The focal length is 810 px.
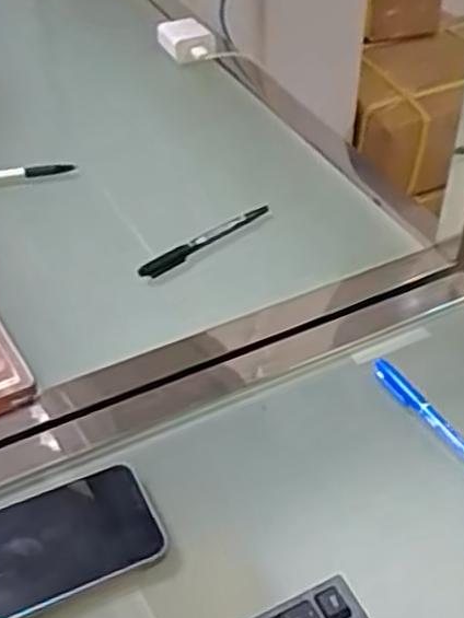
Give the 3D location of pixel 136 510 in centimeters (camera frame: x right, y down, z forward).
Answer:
(-5.8, 12.3, 49.8)

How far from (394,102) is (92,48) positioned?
1.825ft

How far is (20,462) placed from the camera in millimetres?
534

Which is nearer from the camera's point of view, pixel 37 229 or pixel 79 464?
pixel 79 464

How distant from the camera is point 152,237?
0.812 metres

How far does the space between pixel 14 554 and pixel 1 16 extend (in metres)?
0.859

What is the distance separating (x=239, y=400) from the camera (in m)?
0.576

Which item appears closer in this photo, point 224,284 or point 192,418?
point 192,418

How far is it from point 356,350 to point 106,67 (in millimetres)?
551

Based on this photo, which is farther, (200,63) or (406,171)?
(406,171)

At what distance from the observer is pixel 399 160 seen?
4.409 ft

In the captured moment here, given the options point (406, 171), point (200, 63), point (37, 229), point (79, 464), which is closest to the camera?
point (79, 464)

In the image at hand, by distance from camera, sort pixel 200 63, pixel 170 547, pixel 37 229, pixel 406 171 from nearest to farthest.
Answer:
1. pixel 170 547
2. pixel 37 229
3. pixel 200 63
4. pixel 406 171

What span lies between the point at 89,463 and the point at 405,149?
96.6cm

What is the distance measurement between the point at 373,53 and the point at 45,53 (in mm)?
714

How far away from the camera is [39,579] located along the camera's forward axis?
1.509 ft

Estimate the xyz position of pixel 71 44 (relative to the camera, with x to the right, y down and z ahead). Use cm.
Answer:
(-20.4, -34.1, 108.6)

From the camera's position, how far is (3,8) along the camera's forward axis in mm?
1140

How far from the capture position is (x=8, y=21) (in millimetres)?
1132

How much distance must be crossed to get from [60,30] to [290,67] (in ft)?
1.195

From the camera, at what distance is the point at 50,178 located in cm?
78.2

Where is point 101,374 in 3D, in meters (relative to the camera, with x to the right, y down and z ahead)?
(-0.093, 0.048, 0.596)

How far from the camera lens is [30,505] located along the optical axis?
0.501 metres
